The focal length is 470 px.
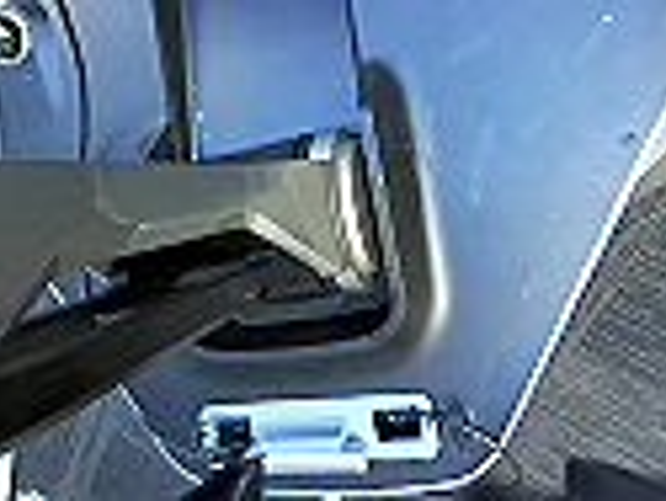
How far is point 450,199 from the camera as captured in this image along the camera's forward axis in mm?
384

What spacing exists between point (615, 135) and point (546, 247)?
0.312ft

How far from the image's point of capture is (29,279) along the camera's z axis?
0.125m

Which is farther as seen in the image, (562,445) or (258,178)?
(562,445)

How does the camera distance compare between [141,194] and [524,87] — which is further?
[524,87]

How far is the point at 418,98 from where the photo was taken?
38.8 cm

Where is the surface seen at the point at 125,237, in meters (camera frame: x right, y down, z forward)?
(-0.072, -0.005, 0.162)

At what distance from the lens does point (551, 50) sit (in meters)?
0.353

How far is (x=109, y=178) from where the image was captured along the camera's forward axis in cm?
15.8

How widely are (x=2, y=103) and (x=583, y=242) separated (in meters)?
0.618

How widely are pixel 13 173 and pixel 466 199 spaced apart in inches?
12.65

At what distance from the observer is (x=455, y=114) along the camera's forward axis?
1.245 ft

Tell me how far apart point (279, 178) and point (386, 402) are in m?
0.233

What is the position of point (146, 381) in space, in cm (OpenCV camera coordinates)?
(-19.9, 14.0, 49.7)

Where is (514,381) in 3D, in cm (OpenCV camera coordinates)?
(14.8, 10.7, 37.6)

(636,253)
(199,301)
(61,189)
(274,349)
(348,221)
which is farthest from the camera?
(636,253)

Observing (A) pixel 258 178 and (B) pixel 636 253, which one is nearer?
(A) pixel 258 178

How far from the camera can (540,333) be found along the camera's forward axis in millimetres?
367

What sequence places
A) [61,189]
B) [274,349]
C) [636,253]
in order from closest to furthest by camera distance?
1. [61,189]
2. [274,349]
3. [636,253]

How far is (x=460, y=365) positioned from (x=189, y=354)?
262mm

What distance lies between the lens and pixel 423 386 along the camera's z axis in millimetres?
397

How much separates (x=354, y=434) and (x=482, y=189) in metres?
0.240

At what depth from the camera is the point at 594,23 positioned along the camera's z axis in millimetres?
342
